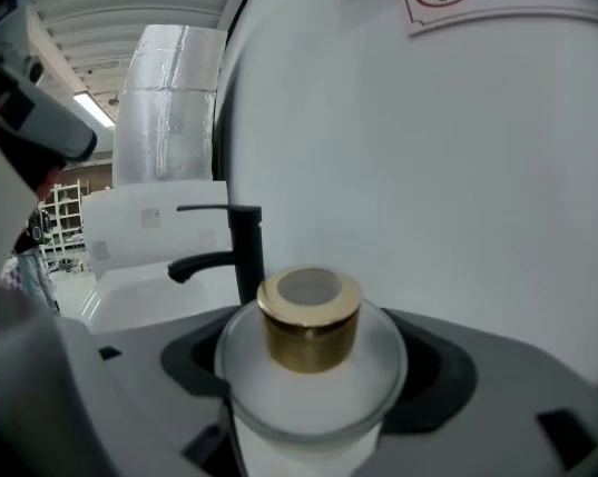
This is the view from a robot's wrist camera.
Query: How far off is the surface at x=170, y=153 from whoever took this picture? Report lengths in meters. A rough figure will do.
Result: 0.46 m
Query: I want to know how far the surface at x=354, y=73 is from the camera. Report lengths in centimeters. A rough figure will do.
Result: 14 cm
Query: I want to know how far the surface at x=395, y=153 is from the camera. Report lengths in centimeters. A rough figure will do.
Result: 13 cm
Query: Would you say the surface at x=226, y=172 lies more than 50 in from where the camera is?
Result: Nope
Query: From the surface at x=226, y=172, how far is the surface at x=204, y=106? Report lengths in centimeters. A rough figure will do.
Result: 27 cm
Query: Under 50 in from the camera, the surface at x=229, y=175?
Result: Yep
